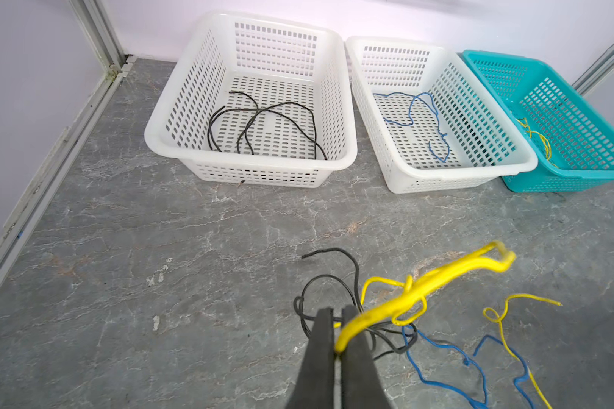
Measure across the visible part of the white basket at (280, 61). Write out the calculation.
Physical size ≈ 26.7 cm
Opposite edges: (162, 92), (352, 108)
Size in pixels = √((352 − 162)² + (108 − 92)²) = 191 px
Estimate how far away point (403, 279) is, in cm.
37.4
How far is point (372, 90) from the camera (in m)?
0.608
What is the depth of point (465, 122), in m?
0.538
